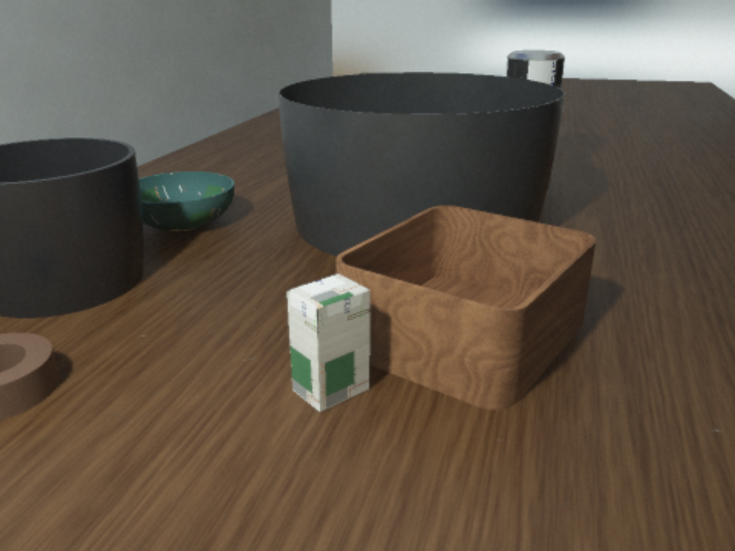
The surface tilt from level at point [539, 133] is 88 degrees.
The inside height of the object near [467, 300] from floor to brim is 5.2 cm.
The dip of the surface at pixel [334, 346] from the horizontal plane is 90 degrees.
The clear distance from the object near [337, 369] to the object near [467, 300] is 1.4 cm.
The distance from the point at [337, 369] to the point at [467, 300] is 7.1 cm.
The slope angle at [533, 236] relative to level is 90 degrees.
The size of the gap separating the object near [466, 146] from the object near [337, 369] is 13.9 cm.
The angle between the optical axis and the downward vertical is 66 degrees.
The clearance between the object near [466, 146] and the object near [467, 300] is 1.3 cm.
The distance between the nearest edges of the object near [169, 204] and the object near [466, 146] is 4.8 cm.
